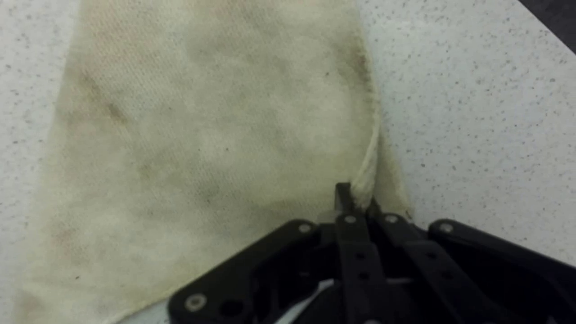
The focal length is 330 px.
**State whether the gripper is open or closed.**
The gripper is closed on the edge of a cloth.

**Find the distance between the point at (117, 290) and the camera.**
0.203 m, roughly.

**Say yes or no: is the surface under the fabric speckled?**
Yes, it is speckled.

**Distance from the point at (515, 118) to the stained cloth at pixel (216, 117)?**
0.174 m or so.

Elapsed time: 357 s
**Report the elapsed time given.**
357 s

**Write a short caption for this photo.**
Black gripper pinching a stained cloth

